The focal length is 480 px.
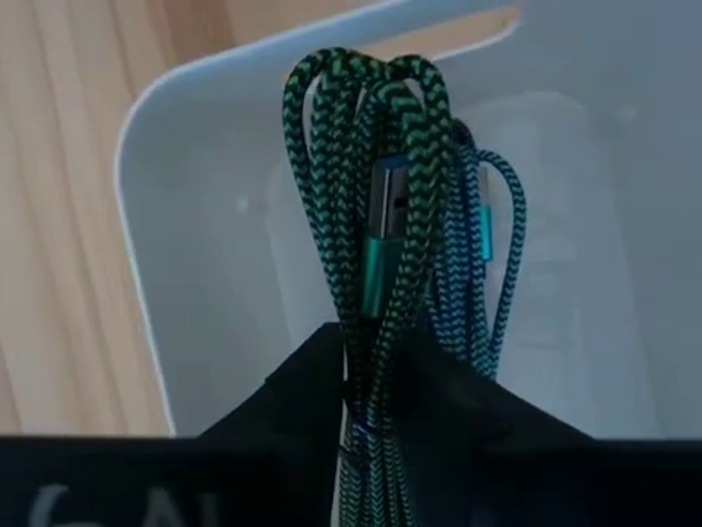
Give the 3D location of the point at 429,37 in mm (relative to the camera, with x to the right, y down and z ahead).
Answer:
(26, -77, 163)

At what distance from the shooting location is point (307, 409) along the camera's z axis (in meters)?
0.07

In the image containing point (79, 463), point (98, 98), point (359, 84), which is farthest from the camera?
point (98, 98)

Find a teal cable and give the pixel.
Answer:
(492, 242)

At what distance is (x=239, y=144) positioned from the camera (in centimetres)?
15.4

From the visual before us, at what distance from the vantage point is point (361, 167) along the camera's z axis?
85 mm

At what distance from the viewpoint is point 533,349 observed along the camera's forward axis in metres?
0.17

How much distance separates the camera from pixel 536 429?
0.205 ft

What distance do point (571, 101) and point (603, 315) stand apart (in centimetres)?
7.2

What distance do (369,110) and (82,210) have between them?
0.15m

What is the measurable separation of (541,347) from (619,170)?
6.4cm

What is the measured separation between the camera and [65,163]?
18.7cm

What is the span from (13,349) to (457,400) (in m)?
0.21

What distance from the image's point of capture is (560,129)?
0.16 metres

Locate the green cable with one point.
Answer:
(364,163)

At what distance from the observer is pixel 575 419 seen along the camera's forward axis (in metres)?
0.17

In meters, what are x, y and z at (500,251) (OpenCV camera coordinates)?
(0.050, -0.004, 0.161)

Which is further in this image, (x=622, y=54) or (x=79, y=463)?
(x=622, y=54)

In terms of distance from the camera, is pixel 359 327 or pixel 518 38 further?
pixel 518 38
